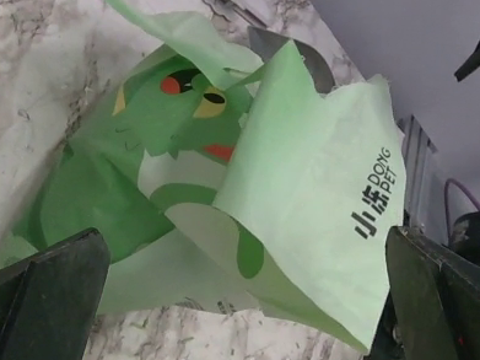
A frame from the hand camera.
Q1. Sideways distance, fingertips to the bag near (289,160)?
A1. right: 0.016 m

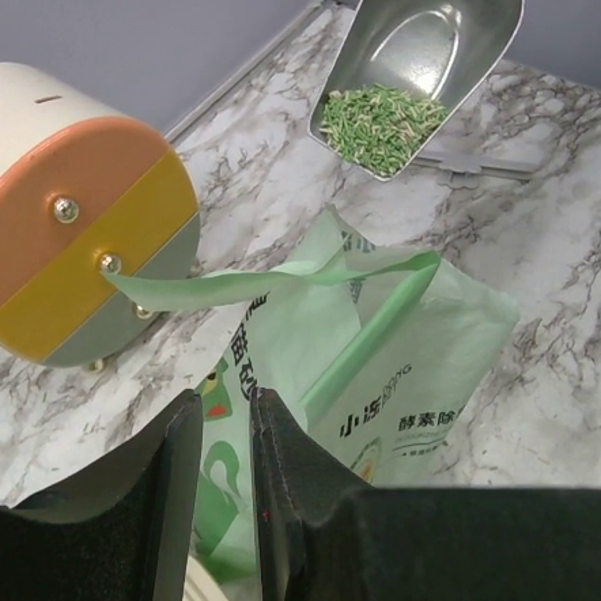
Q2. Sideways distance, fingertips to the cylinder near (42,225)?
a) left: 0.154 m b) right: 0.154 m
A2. a

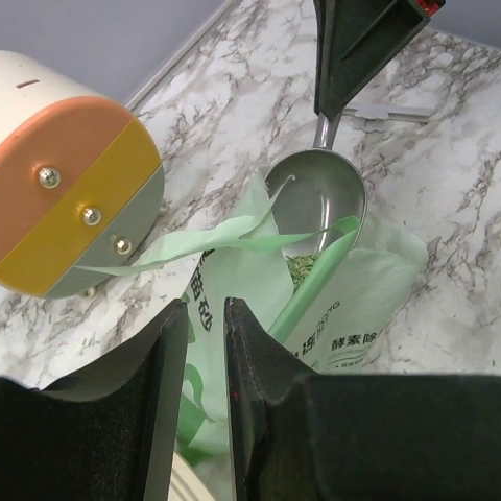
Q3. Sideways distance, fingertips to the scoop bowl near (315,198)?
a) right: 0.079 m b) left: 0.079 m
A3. a

